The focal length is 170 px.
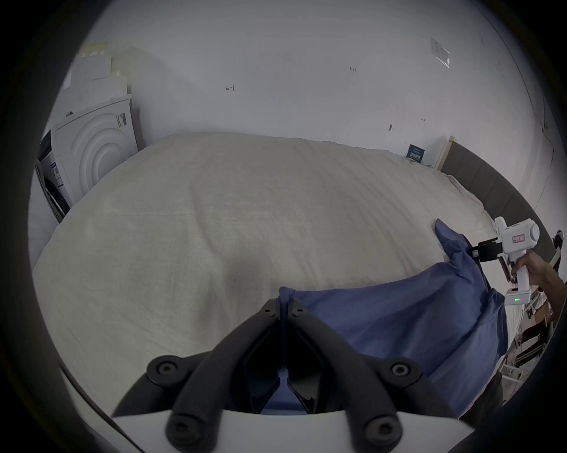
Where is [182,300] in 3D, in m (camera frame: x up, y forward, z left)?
(-0.093, 0.176, 0.130)

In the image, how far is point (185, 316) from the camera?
163 mm

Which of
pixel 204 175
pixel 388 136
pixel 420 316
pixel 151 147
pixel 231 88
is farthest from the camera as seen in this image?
pixel 388 136

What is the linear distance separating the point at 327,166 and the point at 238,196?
0.326 m

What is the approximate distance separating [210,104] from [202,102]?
52 mm

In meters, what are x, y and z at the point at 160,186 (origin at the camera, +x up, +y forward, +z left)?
(0.103, 0.344, 0.313)

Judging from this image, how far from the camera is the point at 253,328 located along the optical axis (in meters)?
0.074

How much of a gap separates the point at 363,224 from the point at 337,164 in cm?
32.2

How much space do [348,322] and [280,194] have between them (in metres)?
0.276

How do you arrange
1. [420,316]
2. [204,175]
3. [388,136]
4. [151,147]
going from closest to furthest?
[420,316] → [204,175] → [151,147] → [388,136]

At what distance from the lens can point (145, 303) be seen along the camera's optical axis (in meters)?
0.159

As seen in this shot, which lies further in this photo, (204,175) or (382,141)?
(382,141)

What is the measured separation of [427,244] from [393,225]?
0.336ft

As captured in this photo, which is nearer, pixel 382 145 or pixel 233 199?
pixel 233 199

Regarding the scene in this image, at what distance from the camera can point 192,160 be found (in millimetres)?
467

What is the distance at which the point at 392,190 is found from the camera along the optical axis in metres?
0.462

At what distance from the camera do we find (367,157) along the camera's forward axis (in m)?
0.689

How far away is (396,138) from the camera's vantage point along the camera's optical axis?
853mm

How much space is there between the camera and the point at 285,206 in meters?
0.329

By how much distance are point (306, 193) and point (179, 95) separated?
942 millimetres

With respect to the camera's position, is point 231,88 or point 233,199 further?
point 231,88

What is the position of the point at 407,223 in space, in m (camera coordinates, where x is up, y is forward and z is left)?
(0.009, 0.341, -0.305)

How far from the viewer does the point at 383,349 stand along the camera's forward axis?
0.471 ft
